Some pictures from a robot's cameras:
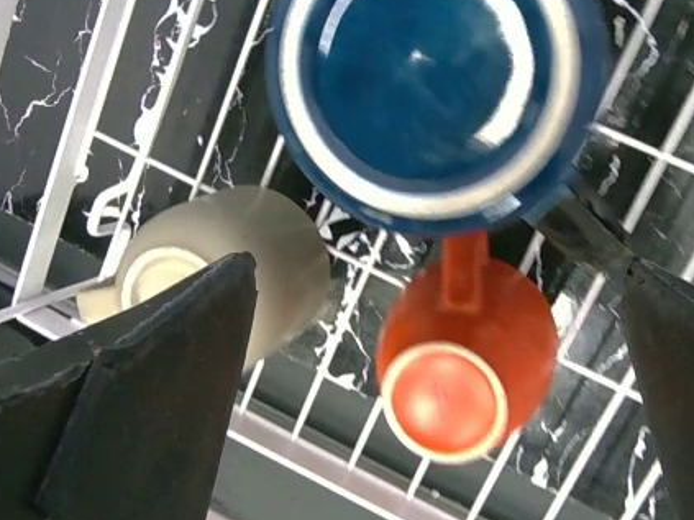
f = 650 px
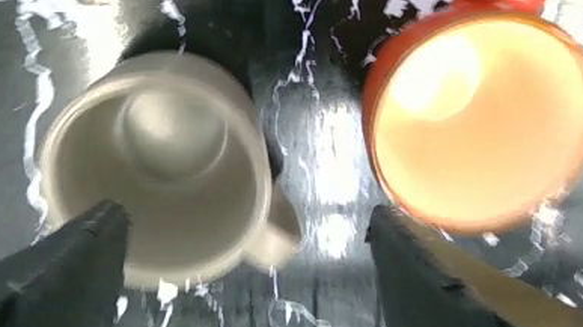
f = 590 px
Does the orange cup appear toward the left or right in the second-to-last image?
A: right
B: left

A

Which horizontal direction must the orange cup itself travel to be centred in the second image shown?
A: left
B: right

A

